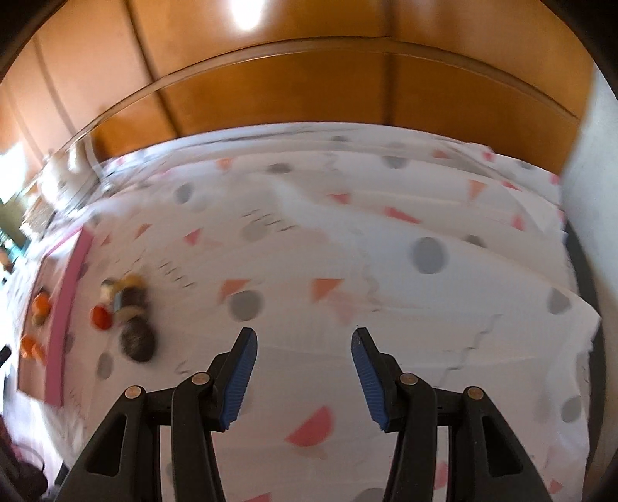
Measured in 3D, the distance from the spot at <423, 164> to the spot at <160, 378> is 34 cm.
The depth of the spot at <254, 125> is 34 cm.
The direct distance between the spot at <334, 365> and the spot at <444, 91> works out to 37 cm.
The photo places the spot at <334, 365> at a depth of 17 cm.
From the viewpoint of this photo, the spot at <444, 91> is 22 cm away.
The spot at <254, 125> lies at a distance from the spot at <212, 111> of about 8 cm.
When the spot at <212, 111> and the spot at <160, 378> are compared by camera distance, the farther is the spot at <212, 111>.
